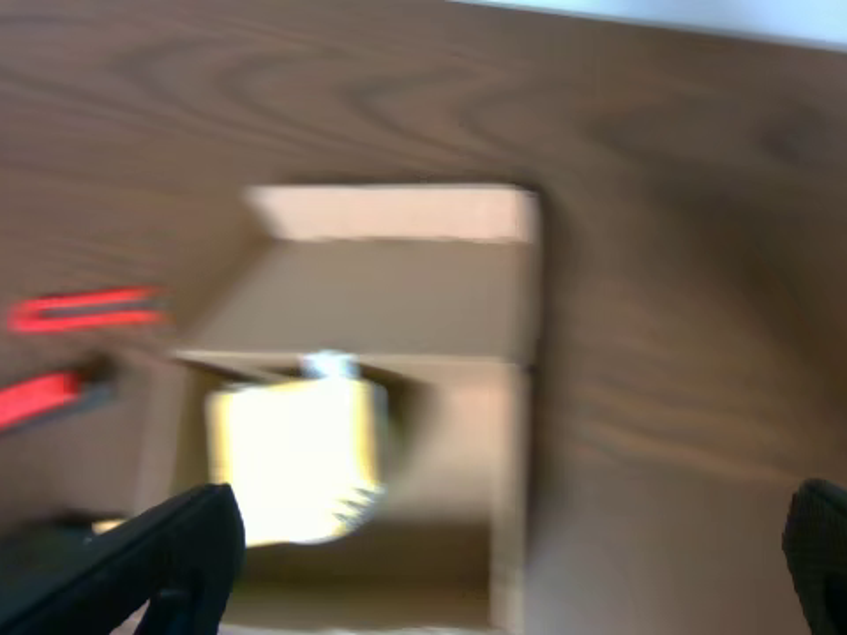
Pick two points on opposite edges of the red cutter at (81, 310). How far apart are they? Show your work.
Physical span: about 11.0 cm
Opposite edges: (12, 317), (154, 303)
Span in pixels = sqrt((154 - 12)^2 + (317 - 303)^2) = 143 px
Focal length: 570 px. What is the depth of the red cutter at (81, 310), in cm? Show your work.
Depth = focal length * physical span / span in pixels = 570 * 11.0 / 143 = 43.8 cm
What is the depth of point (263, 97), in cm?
46.3
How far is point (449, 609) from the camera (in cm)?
31.5
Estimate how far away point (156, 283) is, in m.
0.431
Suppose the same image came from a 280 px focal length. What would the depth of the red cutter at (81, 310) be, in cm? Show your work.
Depth = focal length * physical span / span in pixels = 280 * 11.0 / 143 = 21.5 cm
